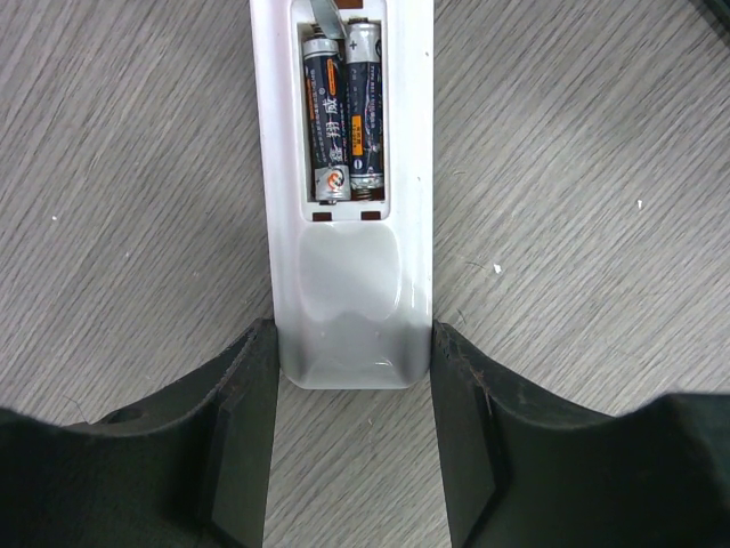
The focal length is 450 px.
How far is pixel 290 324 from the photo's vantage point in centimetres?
13.6

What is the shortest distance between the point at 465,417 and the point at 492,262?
6.6 centimetres

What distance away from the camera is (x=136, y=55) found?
0.134 m

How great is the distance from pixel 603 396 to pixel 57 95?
0.676 ft

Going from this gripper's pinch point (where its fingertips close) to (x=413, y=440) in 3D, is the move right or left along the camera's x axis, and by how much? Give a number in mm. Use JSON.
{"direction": "right", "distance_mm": 21}

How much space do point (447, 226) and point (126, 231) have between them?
0.344 feet

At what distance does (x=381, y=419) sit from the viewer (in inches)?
6.31

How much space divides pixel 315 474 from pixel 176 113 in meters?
0.133

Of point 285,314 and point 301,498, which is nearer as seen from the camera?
point 285,314

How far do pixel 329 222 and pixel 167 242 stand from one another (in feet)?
0.191

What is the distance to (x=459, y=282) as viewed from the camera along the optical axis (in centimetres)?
14.9

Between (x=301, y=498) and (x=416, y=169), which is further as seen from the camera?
(x=301, y=498)

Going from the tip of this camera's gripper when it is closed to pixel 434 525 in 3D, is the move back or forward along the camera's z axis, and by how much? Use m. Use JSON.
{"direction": "forward", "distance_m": 0.021}

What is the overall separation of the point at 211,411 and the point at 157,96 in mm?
104

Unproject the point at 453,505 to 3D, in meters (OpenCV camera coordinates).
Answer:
(0.022, 0.057, 0.110)

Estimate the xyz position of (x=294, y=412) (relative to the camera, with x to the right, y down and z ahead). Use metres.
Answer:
(-0.025, 0.049, 0.160)

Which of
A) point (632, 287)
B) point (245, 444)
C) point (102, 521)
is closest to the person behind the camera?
point (102, 521)

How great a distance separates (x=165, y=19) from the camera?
0.432 feet

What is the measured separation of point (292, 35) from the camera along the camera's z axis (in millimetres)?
118

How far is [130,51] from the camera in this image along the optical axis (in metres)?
0.134

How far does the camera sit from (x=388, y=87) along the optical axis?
12.0cm

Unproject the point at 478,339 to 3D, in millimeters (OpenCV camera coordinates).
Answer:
(39, 22, 154)

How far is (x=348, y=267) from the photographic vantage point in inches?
5.10

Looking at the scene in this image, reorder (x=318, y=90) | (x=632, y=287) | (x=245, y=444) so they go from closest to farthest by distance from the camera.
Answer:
(x=245, y=444), (x=318, y=90), (x=632, y=287)

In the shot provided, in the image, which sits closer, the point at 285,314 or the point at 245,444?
the point at 245,444

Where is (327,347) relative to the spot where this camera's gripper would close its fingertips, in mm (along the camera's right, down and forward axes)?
(-8, 3, -13)

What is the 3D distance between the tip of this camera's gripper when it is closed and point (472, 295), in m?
0.041
